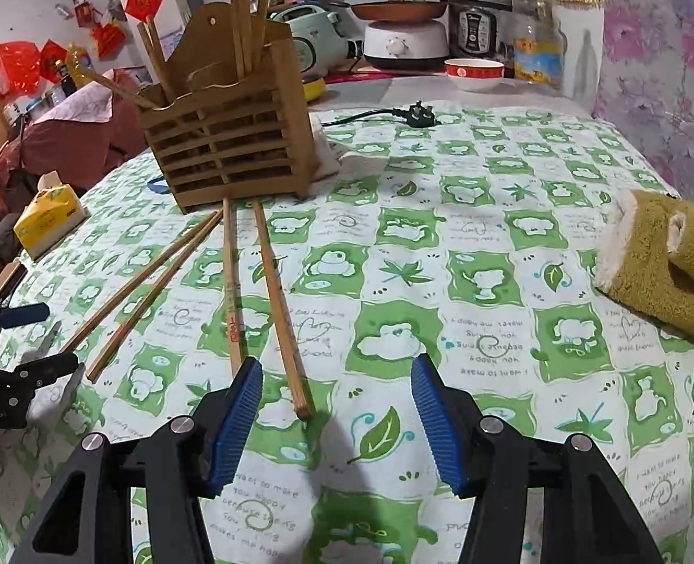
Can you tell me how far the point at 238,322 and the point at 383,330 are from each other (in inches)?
3.33

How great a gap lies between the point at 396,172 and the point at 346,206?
0.07m

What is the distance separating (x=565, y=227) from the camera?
0.633ft

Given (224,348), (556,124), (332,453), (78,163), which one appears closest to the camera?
(332,453)

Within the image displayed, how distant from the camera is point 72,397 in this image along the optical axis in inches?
5.95

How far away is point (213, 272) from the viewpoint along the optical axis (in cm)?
22.0

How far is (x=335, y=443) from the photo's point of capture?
4.87 inches

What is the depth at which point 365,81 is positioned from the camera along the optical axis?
667mm

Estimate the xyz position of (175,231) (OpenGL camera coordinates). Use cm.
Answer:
(-16.4, 4.8, -27.5)

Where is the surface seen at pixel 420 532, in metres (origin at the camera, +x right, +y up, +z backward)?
(0.028, -0.094, -0.091)

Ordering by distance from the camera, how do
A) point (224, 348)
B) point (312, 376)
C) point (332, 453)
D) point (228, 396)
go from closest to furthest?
point (228, 396), point (332, 453), point (312, 376), point (224, 348)

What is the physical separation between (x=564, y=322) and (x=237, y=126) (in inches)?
10.64

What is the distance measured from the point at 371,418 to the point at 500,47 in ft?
2.70

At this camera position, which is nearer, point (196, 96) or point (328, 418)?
point (328, 418)

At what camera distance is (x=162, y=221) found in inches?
11.65

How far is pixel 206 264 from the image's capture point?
22.8 cm

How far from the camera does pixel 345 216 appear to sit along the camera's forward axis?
23.6 centimetres

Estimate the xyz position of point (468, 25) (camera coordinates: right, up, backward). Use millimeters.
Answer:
(295, 606, -541)

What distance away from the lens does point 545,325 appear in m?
0.14

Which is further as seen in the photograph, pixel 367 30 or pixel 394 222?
pixel 367 30

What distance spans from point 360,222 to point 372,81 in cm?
60.6

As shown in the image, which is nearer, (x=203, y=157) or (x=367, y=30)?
(x=203, y=157)

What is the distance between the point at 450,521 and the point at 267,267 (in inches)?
7.05
